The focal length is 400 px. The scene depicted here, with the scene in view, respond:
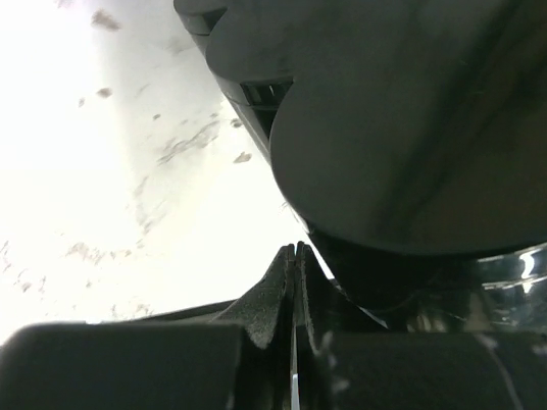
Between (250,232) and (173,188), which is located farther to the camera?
(250,232)

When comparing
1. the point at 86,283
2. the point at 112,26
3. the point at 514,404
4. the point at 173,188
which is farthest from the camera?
the point at 86,283

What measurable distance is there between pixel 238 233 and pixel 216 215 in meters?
0.025

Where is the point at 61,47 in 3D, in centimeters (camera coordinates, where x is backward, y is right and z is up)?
(-18.3, -9.4, 7.0)

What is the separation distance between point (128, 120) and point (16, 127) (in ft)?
0.164

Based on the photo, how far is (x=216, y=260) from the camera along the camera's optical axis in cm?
30.3

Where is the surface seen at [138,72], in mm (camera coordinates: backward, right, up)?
(-200, -66, 65)

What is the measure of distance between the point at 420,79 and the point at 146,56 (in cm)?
14.5

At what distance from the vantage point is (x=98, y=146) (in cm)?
21.7

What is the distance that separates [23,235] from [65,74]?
3.97 inches

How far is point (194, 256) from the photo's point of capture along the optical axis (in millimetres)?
293

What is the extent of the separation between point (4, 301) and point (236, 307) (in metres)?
0.236

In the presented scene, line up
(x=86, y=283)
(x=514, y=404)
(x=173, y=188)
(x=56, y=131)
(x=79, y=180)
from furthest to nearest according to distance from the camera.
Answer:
1. (x=86, y=283)
2. (x=173, y=188)
3. (x=79, y=180)
4. (x=56, y=131)
5. (x=514, y=404)

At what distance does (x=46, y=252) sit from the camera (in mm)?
248

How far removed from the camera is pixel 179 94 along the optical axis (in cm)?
21.3

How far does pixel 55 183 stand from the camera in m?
0.222

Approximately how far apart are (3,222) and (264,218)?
6.13 inches

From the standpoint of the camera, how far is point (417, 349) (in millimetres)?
32

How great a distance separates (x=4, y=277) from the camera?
0.249 metres

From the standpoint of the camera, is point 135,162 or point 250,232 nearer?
point 135,162

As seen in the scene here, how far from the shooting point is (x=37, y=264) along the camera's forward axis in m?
0.251

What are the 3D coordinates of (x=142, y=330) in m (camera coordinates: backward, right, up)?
(-0.035, -0.011, -0.011)

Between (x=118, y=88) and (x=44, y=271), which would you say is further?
(x=44, y=271)
